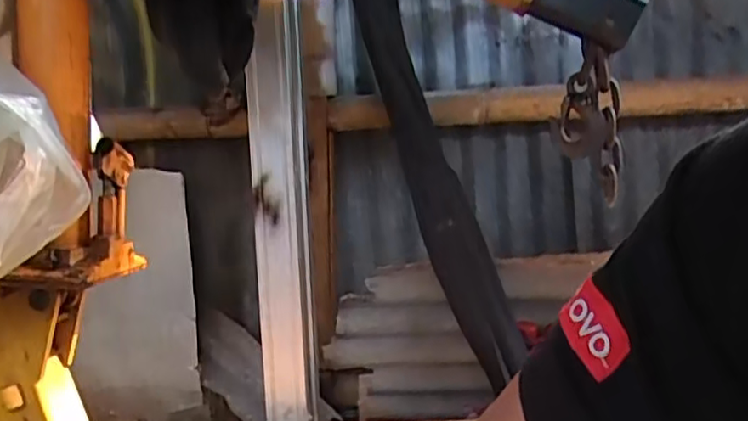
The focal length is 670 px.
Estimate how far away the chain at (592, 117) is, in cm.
83.9
